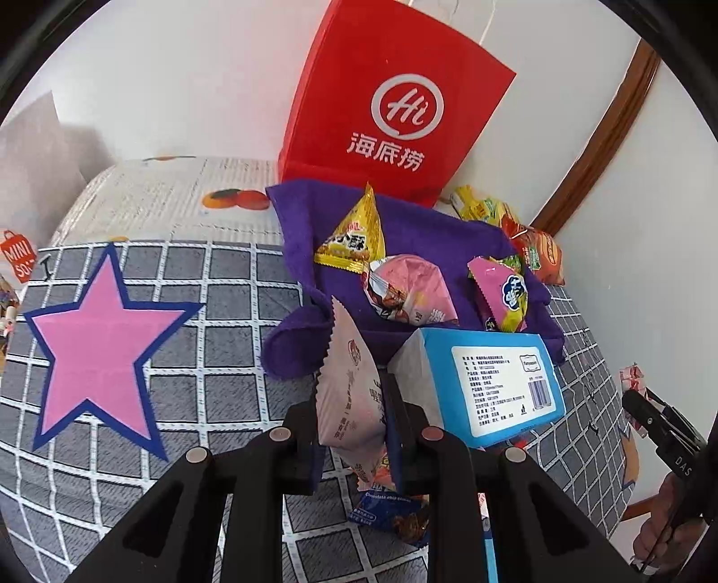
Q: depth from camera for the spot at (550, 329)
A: 0.297 m
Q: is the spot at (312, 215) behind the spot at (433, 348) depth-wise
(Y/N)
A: Y
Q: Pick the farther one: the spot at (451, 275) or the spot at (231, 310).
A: the spot at (451, 275)
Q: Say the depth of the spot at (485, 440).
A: 0.146 m
